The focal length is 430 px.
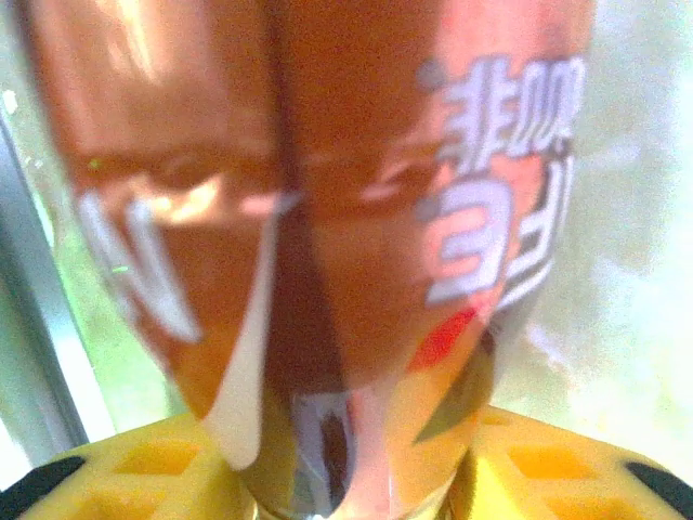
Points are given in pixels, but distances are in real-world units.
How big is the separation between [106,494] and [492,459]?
5.2 cm

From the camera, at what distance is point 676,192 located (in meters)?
0.096

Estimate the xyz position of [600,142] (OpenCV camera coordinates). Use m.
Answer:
(0.055, -0.025, 0.091)

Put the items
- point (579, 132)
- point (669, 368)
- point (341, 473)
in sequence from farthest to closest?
1. point (669, 368)
2. point (579, 132)
3. point (341, 473)

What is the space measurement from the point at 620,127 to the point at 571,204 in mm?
19

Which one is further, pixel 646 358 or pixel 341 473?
pixel 646 358

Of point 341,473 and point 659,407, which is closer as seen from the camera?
point 341,473

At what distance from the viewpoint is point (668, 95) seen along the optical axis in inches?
3.52

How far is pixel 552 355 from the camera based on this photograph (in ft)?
0.339

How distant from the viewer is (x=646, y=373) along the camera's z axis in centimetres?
10.8

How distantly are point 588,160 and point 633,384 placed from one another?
0.060 meters

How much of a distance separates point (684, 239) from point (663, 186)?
0.049 ft

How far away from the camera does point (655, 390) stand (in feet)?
0.361

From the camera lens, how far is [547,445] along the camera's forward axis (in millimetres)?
65

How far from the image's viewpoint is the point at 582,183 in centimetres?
9.2

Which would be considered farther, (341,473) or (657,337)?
(657,337)

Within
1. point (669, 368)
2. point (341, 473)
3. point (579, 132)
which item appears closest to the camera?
point (341, 473)

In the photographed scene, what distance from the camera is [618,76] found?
8.7cm

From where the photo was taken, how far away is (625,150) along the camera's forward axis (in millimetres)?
92

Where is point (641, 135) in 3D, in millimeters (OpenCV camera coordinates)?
(64, -27, 91)

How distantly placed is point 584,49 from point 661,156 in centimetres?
3.3

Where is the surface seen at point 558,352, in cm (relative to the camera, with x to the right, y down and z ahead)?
(5.2, 2.3, 10.3)

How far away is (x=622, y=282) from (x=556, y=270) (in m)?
0.018
